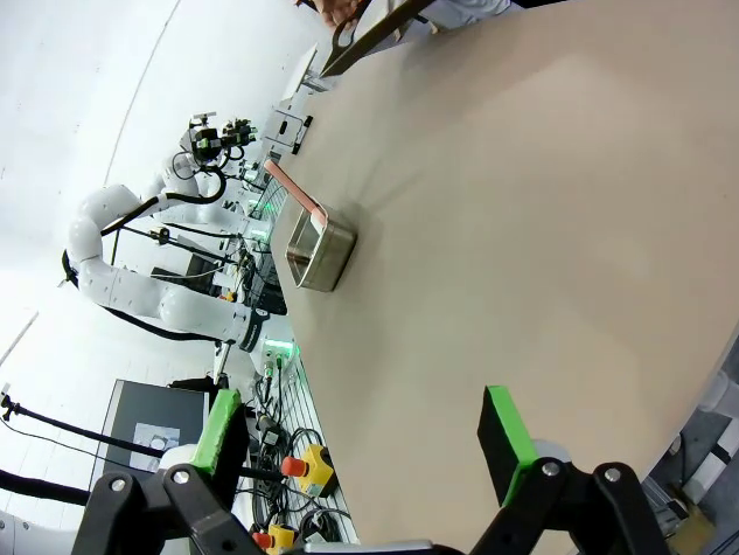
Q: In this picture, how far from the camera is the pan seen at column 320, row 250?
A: approx. 0.615 m
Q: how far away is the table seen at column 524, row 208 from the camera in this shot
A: approx. 0.340 m
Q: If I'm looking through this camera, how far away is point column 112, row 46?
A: approx. 3.567 m
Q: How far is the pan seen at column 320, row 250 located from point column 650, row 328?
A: approx. 0.475 m
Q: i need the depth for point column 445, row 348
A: approx. 0.379 m
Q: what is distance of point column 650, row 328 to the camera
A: approx. 0.210 m
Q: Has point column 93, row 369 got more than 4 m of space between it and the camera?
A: no
